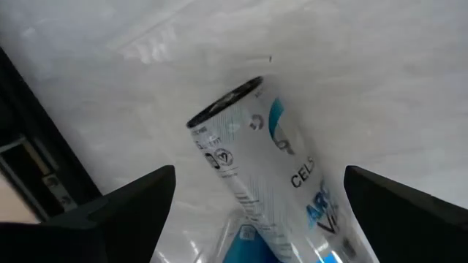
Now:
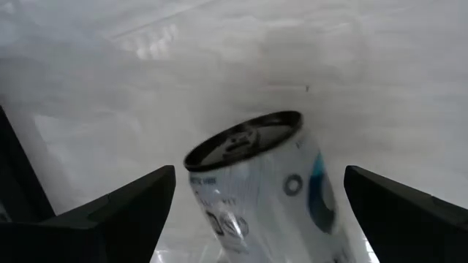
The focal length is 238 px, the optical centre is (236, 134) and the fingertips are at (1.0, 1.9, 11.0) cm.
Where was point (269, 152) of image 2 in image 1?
[236, 103]
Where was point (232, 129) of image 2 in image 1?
[219, 99]
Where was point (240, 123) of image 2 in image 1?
[226, 94]
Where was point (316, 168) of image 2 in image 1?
[274, 108]
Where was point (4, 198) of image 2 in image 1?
[64, 183]
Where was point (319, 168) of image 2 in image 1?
[277, 108]
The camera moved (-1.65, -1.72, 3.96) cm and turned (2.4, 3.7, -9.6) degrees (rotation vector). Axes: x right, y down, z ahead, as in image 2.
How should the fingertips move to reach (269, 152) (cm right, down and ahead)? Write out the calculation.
Match in image 1: (236, 103)
Lens distortion: small
Corrected for the turn = (236, 103) rotated by (-2.4, -3.7, 9.6) degrees = (225, 112)
Shift in x = 225 − 269 = -44 px
Pixels from centre = 225 − 236 = -11 px
Depth = (focal length × move right − pixels from centre × move ahead) ÷ shift = (238 × (-1.65) − (-11) × 3.96) ÷ (-44) = (-392.7 − (-43.56)) ÷ (-44) = -349.14 ÷ (-44) = 7.9 cm
Right of the camera = (x − centre x) × depth ÷ focal length = (269 − 236) × 7.9 ÷ 238 = 1.1 cm
Down from the camera = (y − centre y) × depth ÷ focal length = (152 − 134) × 7.9 ÷ 238 = 0.6 cm
From the fingertips = (right, down, depth) − fingertips = (1.1, 0.6, 7.9) − (1.0, 1.9, 11.0) = (0.1, -1.3, -3.1) cm
Is that point where the fingertips would close? no
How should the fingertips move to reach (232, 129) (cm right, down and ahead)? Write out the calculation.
Match in image 1: (219, 99)
Lens distortion: small
Corrected for the turn = (219, 99) rotated by (-2.4, -3.7, 9.6) degrees = (209, 105)
Shift in y = 105 − 129 = -24 px
Pixels from centre = 105 − 134 = -29 px
Depth = (focal length × move down − pixels from centre × move ahead) ÷ shift = (238 × (-1.72) − (-29) × 3.96) ÷ (-24) = (-409.36 − (-114.84)) ÷ (-24) = -294.52 ÷ (-24) = 12.3 cm
Right of the camera = (x − centre x) × depth ÷ focal length = (232 − 236) × 12.3 ÷ 238 = -0.2 cm
Down from the camera = (y − centre y) × depth ÷ focal length = (129 − 134) × 12.3 ÷ 238 = -0.3 cm
From the fingertips = (right, down, depth) − fingertips = (-0.2, -0.3, 12.3) − (1.0, 1.9, 11.0) = (-1.2, -2.2, 1.3) cm
Is that point where the fingertips would close? no
